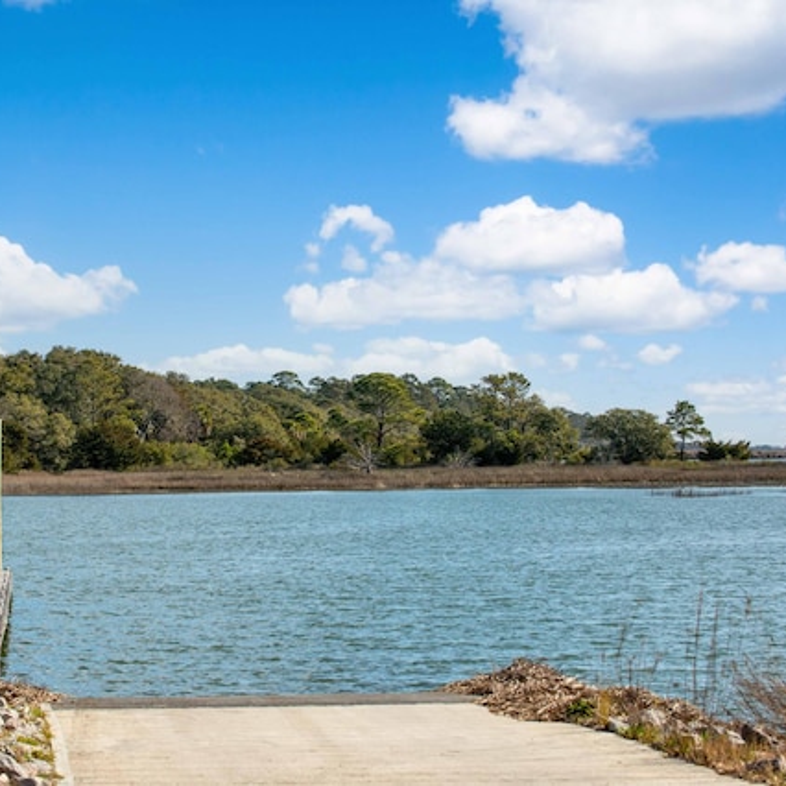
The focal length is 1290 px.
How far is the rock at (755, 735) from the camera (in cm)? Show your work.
Endpoints: (739, 730), (774, 741)
Physical size ≈ 30.7 cm
Apparent size = √((774 − 739)² + (741 − 730)²) = 37 px
Depth = focal length × physical size ÷ apparent size = 1290 × 30.7 ÷ 37 = 1070.4 cm
